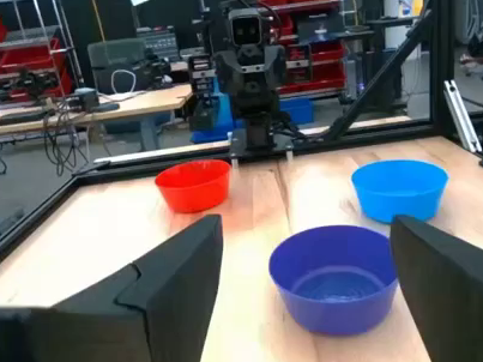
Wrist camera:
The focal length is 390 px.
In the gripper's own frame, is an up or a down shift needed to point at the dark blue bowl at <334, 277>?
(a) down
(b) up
(a) down
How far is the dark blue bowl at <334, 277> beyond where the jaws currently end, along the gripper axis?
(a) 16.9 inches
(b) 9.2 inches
(b) 9.2 inches
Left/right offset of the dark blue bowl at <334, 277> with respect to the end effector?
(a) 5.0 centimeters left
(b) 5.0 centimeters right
(b) 5.0 centimeters right
